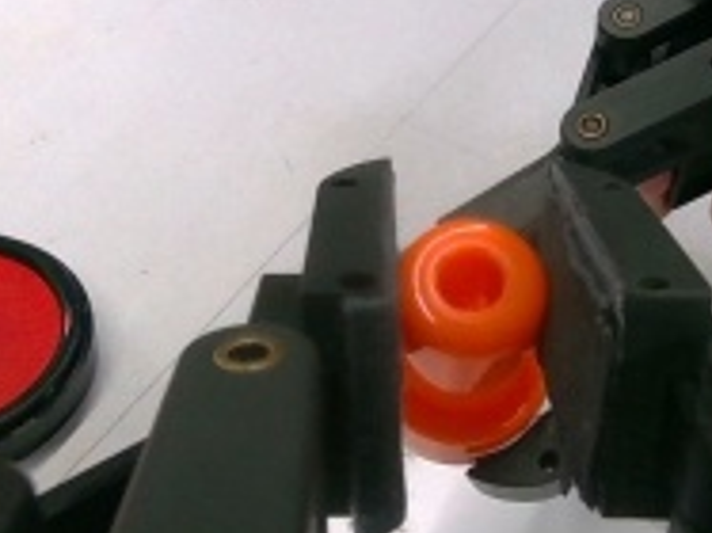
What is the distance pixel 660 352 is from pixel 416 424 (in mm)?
37

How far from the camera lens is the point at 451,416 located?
0.348 feet

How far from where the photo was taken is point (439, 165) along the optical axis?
28.2cm

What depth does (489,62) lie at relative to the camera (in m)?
0.329

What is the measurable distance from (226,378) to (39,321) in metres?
0.146

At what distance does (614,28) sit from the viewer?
0.140m

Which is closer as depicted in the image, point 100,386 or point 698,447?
point 698,447

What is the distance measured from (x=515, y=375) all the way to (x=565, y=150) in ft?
0.153

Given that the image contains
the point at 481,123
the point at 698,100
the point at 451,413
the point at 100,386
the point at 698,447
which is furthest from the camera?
the point at 481,123

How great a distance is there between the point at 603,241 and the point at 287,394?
0.129 feet

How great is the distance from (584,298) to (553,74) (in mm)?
260

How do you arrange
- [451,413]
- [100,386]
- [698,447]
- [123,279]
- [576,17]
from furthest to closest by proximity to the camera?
[576,17], [123,279], [100,386], [451,413], [698,447]

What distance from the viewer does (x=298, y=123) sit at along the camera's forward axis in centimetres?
28.9

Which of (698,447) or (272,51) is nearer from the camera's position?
(698,447)

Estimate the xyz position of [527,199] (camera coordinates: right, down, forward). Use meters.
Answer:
(0.028, -0.011, 0.132)

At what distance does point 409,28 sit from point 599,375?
0.913 feet

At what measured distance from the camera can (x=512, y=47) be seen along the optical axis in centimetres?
33.9

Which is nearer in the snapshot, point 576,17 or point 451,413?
point 451,413

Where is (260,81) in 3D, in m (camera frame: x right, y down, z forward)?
(-0.033, -0.065, 0.302)

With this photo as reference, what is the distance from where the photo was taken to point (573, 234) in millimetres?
95

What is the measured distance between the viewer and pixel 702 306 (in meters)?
0.078

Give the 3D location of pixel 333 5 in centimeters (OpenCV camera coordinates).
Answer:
(-0.9, -10.6, 34.4)

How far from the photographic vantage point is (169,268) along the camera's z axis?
0.777ft
